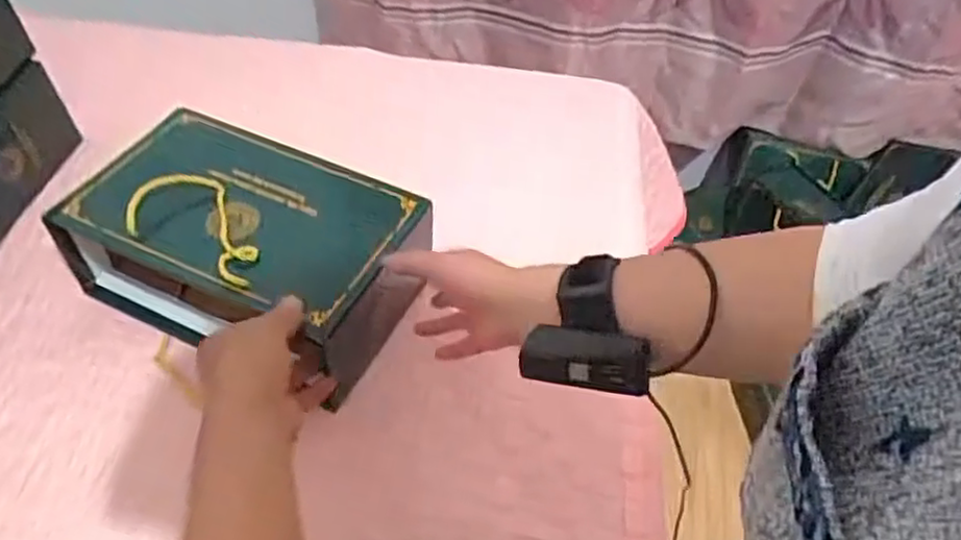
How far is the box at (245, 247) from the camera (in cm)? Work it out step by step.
Endpoints: (75, 188), (389, 337)
Actual span ≈ 30.9 cm
Span in the image = √((389 - 75)² + (337 - 188)²) = 348 px
Focal length ≈ 720 px
Depth = focal length × actual span / span in the image = 720 × 30.9 / 348 = 63.9 cm
